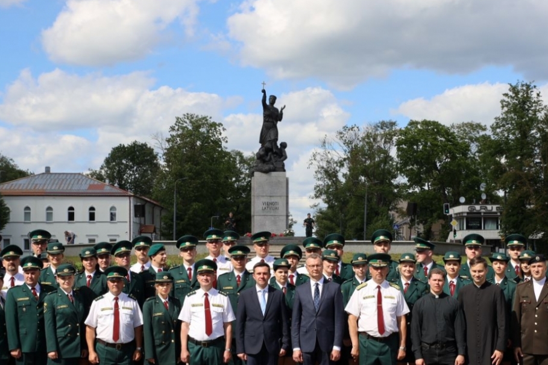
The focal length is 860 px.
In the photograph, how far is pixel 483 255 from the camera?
35.6ft

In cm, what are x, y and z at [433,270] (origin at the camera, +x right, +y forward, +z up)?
(173, 923, -95)

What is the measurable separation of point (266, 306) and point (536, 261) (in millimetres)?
3089

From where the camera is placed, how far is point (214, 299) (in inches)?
364

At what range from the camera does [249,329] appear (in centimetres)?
916

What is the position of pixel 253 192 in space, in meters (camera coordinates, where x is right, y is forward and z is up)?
(-0.92, 38.75, -0.46)

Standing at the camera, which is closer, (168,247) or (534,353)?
(534,353)

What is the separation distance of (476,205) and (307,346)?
69.0 m

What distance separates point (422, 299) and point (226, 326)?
2155 millimetres

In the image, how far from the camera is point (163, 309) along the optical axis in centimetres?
935

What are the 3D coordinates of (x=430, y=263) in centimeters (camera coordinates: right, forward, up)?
(209, 1139, -109)

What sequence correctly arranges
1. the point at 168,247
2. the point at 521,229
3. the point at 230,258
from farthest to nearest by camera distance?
the point at 521,229 > the point at 168,247 > the point at 230,258

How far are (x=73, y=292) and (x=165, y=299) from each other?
3.55 feet

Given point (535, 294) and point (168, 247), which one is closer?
point (535, 294)

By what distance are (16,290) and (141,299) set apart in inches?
72.1

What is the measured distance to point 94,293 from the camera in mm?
10317

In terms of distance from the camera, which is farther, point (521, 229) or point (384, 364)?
point (521, 229)

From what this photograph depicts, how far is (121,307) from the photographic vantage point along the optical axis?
30.5 ft

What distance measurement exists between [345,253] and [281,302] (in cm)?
3434

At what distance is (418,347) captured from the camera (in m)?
9.11

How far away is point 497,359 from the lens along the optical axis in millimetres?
8871

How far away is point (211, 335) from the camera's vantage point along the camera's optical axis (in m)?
9.12

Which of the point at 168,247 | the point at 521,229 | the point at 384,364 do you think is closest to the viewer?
the point at 384,364
